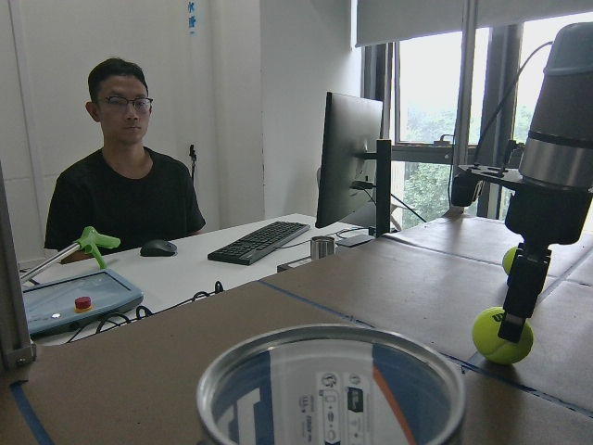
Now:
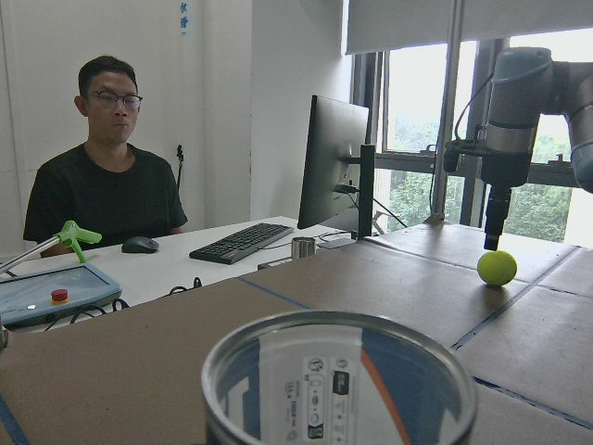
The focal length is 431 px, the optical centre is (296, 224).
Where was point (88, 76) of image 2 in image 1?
[97, 82]
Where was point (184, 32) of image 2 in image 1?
[193, 31]
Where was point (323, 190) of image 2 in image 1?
[340, 187]
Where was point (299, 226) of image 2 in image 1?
[317, 225]
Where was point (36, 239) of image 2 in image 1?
[57, 247]
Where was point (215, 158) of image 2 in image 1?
[228, 156]
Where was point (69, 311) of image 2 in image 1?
[93, 319]
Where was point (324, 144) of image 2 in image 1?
[340, 141]
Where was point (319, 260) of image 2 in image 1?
[339, 260]
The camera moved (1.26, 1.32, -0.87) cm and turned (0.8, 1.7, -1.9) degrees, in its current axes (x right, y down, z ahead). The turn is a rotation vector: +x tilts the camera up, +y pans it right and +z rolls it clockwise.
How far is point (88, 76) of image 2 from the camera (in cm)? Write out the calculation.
Match in image 1: (97, 82)
Lens distortion: small
With the camera's turn undone = (97, 82) rotated by (-0.8, -1.7, 1.9) degrees = (87, 80)
Shift in y = 80 - 76 = 4 px, too small to triangulate
Depth: about 127.2 cm
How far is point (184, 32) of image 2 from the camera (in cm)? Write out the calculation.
Match in image 1: (193, 31)
Lens distortion: small
With the camera's turn undone = (193, 31) rotated by (-0.8, -1.7, 1.9) degrees = (186, 33)
Shift in x = 186 - 184 = 2 px, too small to triangulate
Depth: about 242.2 cm
